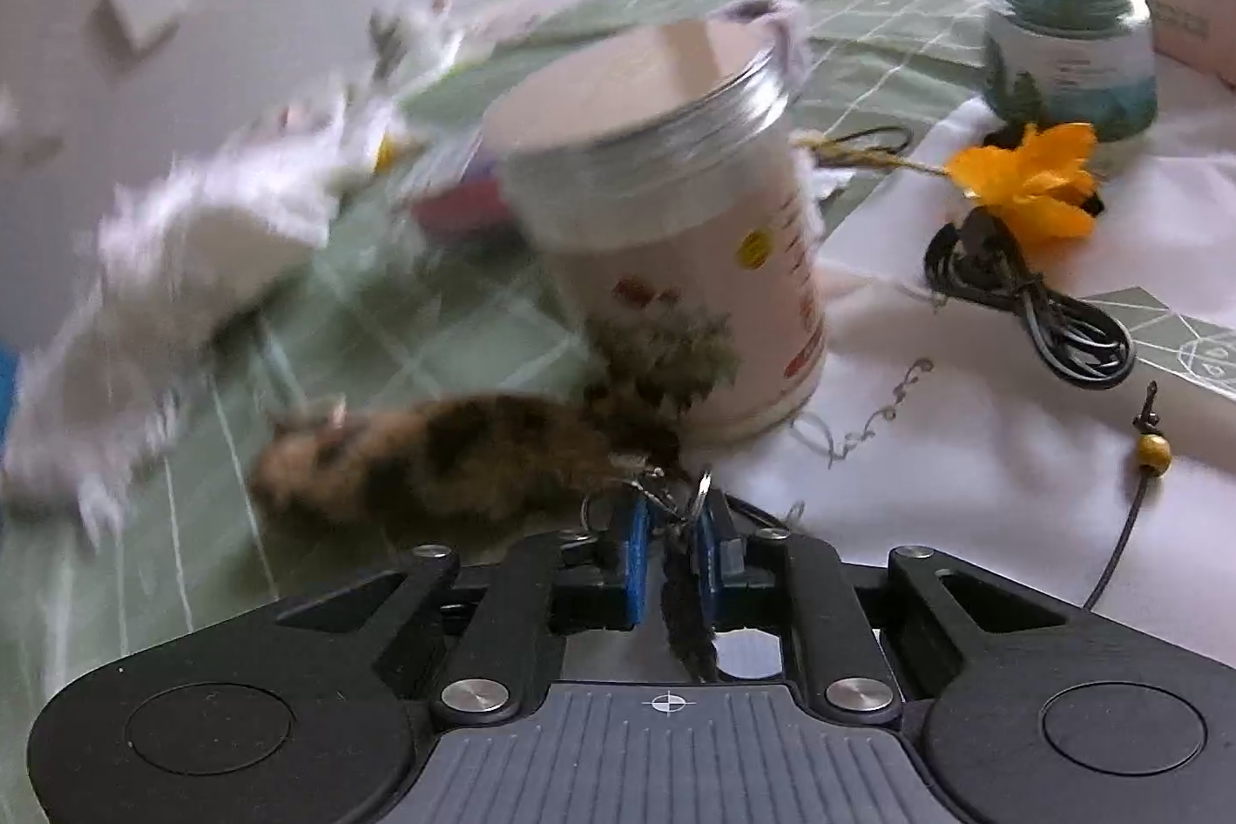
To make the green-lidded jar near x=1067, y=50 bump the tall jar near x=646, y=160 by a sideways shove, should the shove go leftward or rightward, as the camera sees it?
leftward
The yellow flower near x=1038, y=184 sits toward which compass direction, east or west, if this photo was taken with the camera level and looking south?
west
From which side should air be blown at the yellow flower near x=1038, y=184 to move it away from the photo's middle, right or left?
left
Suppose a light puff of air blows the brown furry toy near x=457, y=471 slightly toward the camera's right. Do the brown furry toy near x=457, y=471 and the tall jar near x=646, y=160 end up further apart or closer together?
closer together
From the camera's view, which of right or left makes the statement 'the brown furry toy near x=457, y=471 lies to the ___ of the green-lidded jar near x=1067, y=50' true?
left
